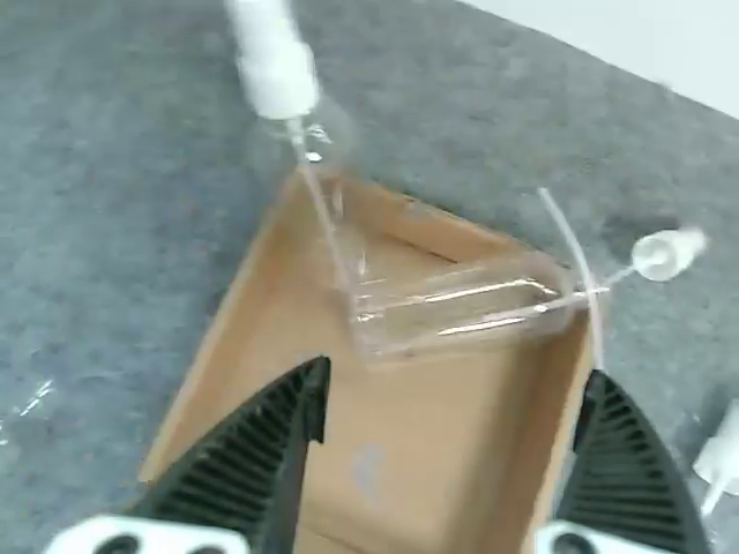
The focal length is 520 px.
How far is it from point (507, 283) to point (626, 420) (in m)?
0.167

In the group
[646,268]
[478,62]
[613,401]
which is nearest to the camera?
[613,401]

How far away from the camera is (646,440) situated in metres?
0.094

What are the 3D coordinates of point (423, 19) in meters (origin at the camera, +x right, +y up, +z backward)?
(0.024, 0.151, -0.305)

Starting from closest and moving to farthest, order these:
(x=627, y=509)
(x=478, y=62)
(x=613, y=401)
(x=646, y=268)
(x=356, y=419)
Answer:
(x=627, y=509) < (x=613, y=401) < (x=356, y=419) < (x=646, y=268) < (x=478, y=62)

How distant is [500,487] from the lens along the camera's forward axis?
0.790 feet

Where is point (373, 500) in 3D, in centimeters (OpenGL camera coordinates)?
(-0.4, -10.1, -23.7)

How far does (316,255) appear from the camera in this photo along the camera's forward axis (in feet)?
0.868

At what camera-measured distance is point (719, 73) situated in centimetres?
28.2

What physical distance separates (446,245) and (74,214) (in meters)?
0.189

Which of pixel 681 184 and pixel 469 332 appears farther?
pixel 681 184

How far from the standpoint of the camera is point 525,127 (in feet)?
0.951

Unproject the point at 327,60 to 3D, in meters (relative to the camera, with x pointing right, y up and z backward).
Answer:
(-0.031, 0.123, -0.295)

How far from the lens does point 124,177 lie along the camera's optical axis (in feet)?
0.891

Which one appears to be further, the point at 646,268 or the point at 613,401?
the point at 646,268

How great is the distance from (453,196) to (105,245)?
0.588 ft

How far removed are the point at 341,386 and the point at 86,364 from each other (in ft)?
0.397

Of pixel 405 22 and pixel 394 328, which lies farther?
pixel 405 22

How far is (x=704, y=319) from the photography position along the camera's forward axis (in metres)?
0.269

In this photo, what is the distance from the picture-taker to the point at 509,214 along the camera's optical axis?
0.909 ft

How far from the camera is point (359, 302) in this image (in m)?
0.259

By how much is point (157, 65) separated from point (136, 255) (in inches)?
4.33

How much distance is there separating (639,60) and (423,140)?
13.2 centimetres
